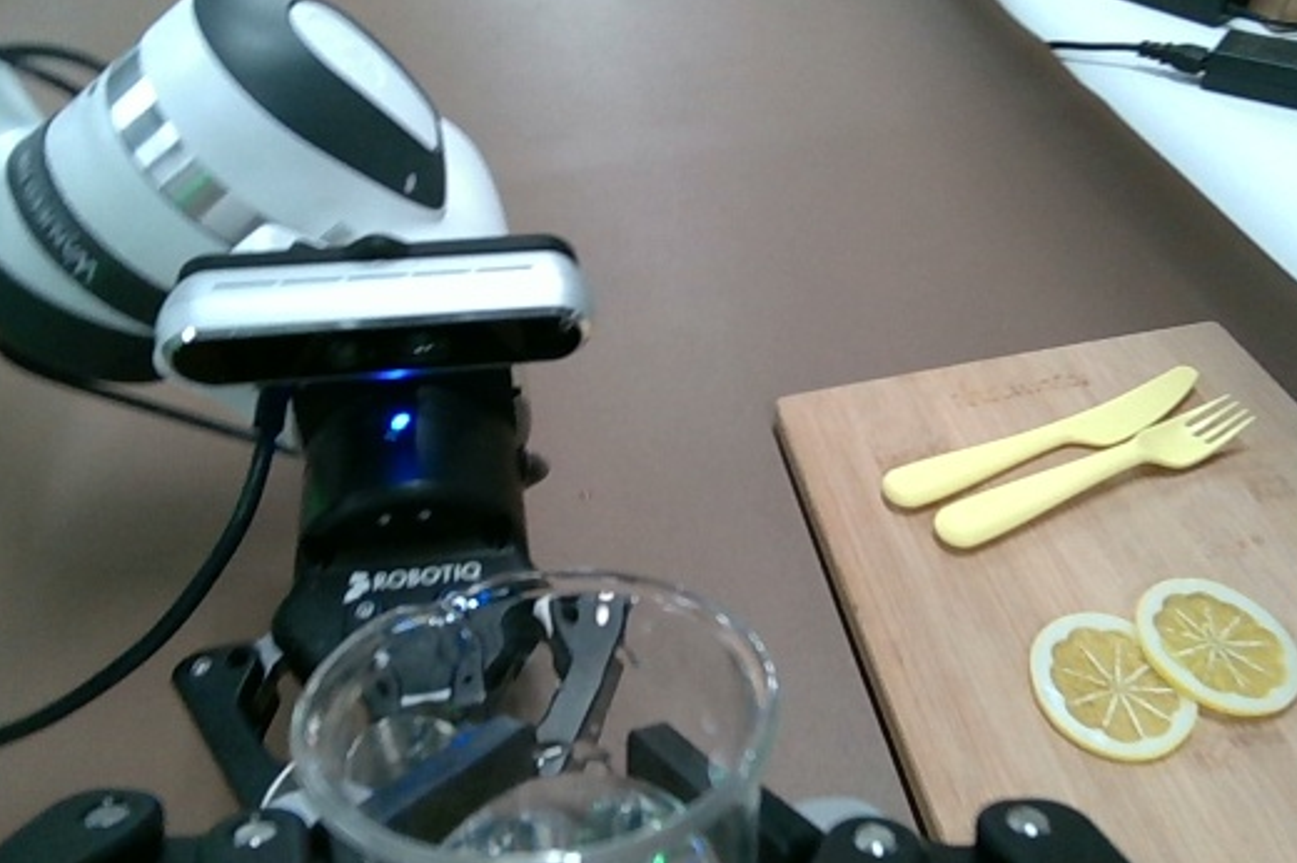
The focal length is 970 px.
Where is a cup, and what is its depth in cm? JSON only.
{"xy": [532, 752], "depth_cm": 14.7}
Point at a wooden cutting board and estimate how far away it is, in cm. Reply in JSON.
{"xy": [1290, 831], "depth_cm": 31.5}
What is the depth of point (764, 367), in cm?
52.2
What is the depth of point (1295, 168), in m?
0.632
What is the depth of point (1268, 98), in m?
0.695
